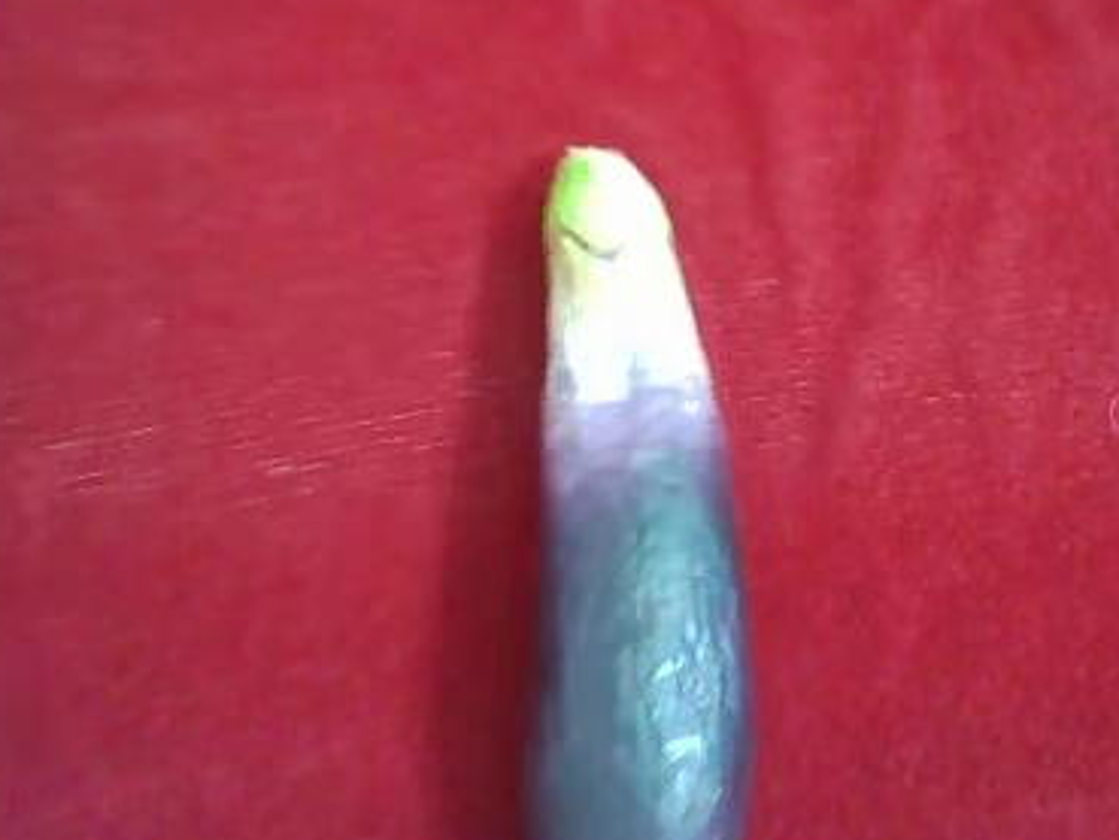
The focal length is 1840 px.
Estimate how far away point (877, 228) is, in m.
0.408
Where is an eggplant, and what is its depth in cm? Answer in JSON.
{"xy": [641, 759], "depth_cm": 33.5}
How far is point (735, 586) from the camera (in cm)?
35.4
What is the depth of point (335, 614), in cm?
37.6
